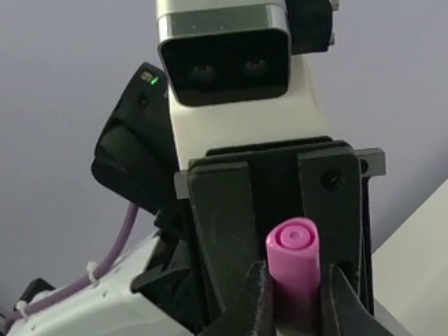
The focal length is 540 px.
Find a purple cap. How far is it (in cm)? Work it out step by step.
Position in the image: (292, 242)
Edge pixels: (291, 220), (297, 328)
Size in the image = √((297 − 291)² + (328 − 220)²) = 108 px
Actual size ≈ 2.5 cm
Depth = focal length × actual size / size in the image = 540 × 2.5 / 108 = 12.5 cm
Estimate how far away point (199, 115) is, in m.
0.20
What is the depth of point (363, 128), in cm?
74.1
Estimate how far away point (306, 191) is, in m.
0.18
